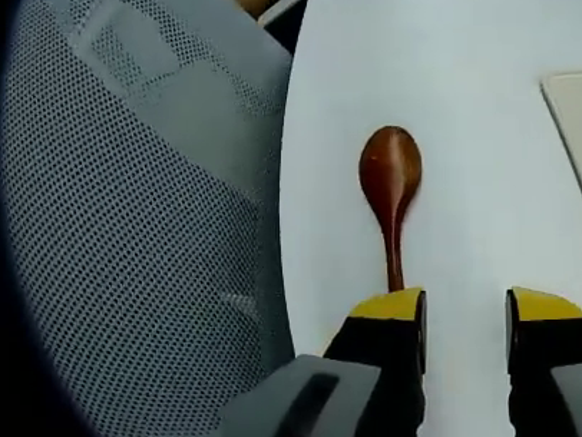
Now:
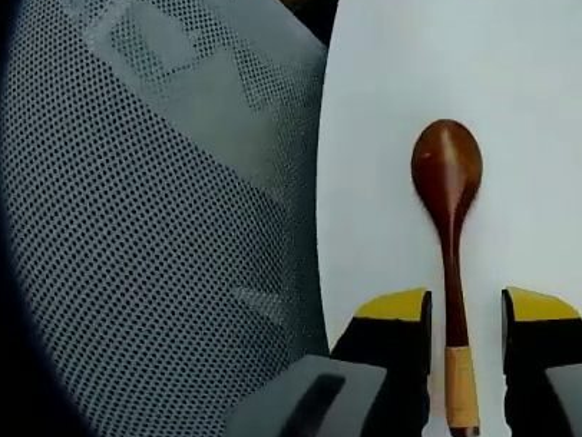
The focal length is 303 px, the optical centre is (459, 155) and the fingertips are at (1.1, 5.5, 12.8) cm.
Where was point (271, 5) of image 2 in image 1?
[240, 17]
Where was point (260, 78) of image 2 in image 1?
[232, 84]
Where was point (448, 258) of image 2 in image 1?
[391, 257]
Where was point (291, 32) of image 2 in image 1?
[259, 41]
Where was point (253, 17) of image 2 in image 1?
[224, 30]
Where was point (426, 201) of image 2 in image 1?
[372, 203]
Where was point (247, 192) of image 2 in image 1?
[224, 196]
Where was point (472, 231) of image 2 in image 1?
[412, 231]
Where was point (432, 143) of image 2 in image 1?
[378, 148]
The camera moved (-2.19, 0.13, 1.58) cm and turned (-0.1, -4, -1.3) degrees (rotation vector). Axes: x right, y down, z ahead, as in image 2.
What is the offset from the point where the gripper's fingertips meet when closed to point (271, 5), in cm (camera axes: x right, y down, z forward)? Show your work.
In image 1: (240, 17)
Lens distortion: too large to triangulate
Depth ~ 20.3 cm
Right of the camera ~ -16.4 cm
Down from the camera ~ -13.1 cm
Offset = (right, down, depth) - fingertips = (-16.4, -13.1, 20.3) - (1.1, 5.5, 12.8) = (-17.5, -18.6, 7.5) cm
Between the fingers? no
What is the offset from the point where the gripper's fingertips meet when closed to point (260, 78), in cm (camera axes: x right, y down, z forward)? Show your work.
In image 1: (232, 84)
Lens distortion: too large to triangulate
Depth ~ 18.6 cm
Right of the camera ~ -15.0 cm
Down from the camera ~ -5.8 cm
Offset = (right, down, depth) - fingertips = (-15.0, -5.8, 18.6) - (1.1, 5.5, 12.8) = (-16.1, -11.3, 5.8) cm
Between the fingers? no
